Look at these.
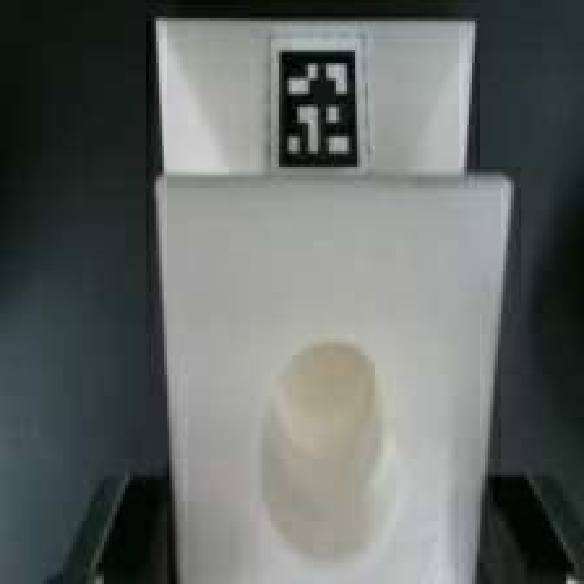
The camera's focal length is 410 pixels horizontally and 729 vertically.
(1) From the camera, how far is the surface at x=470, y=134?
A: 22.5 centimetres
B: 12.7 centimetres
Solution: B
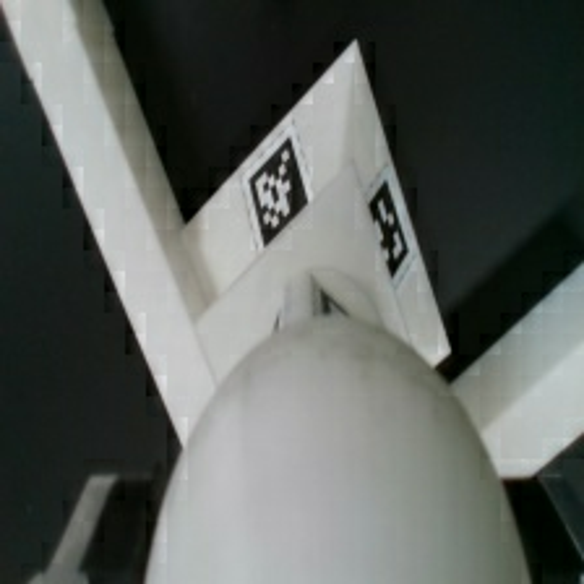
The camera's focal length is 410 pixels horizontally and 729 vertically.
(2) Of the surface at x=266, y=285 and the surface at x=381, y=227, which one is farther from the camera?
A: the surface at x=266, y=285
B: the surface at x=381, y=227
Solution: B
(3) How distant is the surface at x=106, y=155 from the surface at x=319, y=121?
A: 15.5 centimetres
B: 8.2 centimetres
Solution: B
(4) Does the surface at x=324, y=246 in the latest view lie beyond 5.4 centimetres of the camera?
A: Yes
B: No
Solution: A
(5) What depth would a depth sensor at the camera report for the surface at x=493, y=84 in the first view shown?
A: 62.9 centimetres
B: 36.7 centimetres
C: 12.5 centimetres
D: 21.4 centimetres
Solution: C
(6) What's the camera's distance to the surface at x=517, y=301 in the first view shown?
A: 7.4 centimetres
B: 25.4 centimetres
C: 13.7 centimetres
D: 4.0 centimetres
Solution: C
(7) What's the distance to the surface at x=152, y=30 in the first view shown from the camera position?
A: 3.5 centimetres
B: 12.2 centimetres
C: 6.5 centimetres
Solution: B
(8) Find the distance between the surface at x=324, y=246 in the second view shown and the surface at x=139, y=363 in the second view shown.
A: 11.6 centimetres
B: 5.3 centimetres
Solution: A
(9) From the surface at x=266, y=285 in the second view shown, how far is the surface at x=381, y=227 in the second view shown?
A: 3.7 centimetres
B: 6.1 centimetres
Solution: B
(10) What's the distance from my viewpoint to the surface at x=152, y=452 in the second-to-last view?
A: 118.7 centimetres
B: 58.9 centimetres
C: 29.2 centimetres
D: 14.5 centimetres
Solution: D
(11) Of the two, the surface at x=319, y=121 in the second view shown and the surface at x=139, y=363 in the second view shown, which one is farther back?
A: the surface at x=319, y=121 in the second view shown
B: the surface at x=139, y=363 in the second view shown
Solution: B
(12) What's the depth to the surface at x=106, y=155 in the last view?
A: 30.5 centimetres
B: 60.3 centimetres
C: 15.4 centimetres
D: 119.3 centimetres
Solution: C
